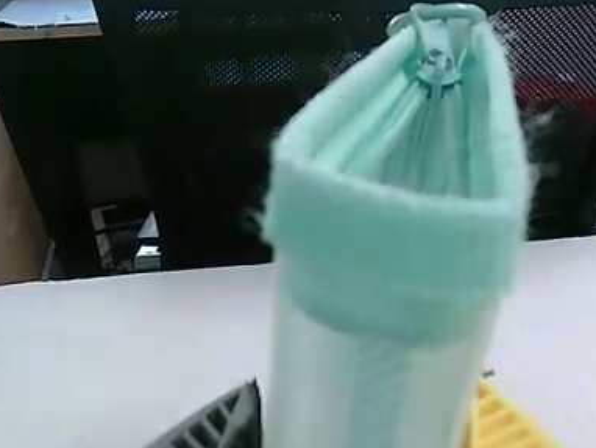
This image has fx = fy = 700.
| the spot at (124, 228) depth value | 163 centimetres. |
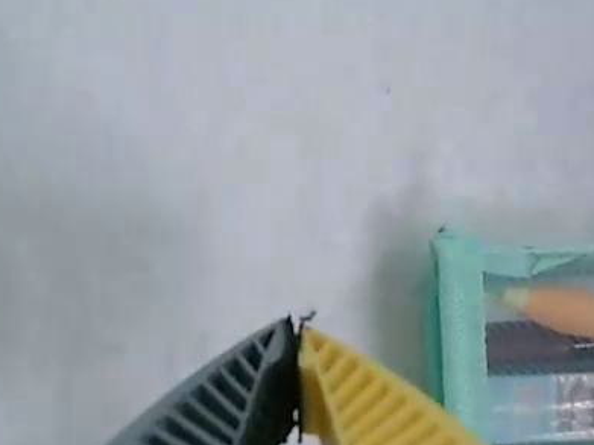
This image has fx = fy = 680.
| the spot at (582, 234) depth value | 21 centimetres. |
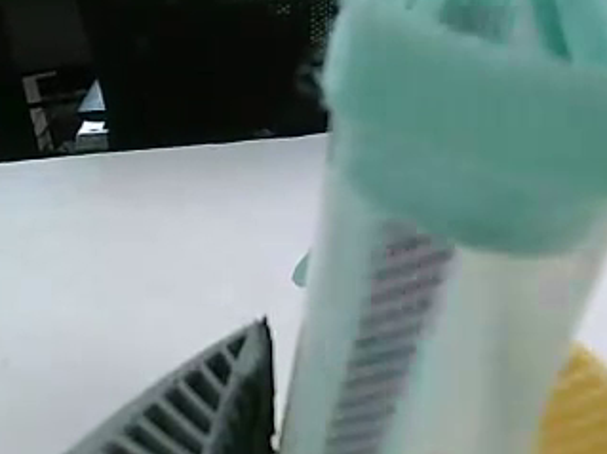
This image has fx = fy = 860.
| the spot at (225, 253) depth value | 40 centimetres. |
